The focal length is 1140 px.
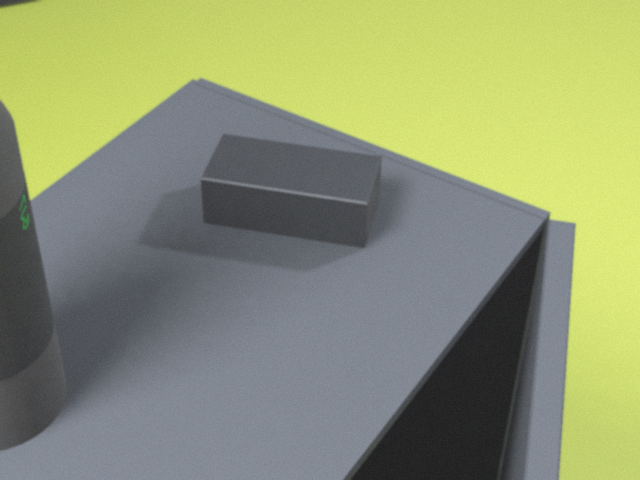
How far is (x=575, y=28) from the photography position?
1.791 meters

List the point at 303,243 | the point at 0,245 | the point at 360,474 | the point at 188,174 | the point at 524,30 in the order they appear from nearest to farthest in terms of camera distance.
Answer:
the point at 0,245
the point at 303,243
the point at 188,174
the point at 360,474
the point at 524,30

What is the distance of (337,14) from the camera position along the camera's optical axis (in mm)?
1814

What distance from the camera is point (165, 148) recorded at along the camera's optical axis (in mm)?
629

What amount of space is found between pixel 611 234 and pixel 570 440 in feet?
1.121

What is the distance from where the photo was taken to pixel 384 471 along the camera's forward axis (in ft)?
2.610

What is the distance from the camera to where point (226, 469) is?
18.32 inches

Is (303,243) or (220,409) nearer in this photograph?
(220,409)

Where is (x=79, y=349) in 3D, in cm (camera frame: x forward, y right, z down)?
(51.5, -10.8, 4.9)

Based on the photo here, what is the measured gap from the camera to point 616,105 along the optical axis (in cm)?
163.2

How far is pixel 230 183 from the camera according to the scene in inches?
22.04

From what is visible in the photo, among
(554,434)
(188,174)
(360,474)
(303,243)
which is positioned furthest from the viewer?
(360,474)

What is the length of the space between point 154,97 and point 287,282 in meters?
1.127

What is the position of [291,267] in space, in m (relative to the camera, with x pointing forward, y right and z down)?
(0.558, -0.014, 0.013)

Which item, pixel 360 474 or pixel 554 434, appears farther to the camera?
pixel 360 474

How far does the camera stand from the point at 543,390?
500 mm

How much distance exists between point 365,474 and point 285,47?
1.050 meters

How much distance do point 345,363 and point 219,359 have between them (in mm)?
56

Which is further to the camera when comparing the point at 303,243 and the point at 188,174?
the point at 188,174

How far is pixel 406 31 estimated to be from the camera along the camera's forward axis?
177.8 cm

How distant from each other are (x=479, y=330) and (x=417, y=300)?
13.1cm

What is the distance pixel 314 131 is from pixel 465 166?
89.8 cm

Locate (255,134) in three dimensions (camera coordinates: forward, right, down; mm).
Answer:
(640, -36, -59)
